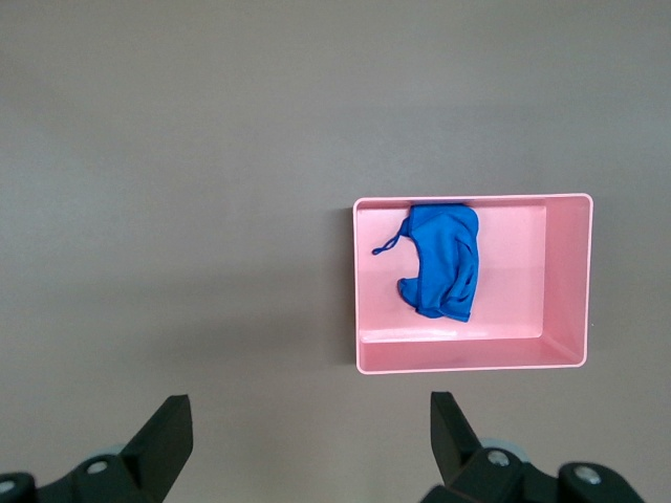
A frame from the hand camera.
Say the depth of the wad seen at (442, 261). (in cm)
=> Approximately 62.1 cm.
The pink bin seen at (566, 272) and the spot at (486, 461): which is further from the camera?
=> My answer is the pink bin seen at (566, 272).
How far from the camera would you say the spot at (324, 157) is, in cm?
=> About 62.5 cm.
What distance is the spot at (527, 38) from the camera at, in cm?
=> Estimated at 60.4 cm.
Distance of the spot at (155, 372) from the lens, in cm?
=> I'd estimate 66.5 cm.
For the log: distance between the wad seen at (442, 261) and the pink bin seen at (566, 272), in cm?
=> They're about 18.5 cm apart.
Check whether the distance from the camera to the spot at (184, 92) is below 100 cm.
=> yes
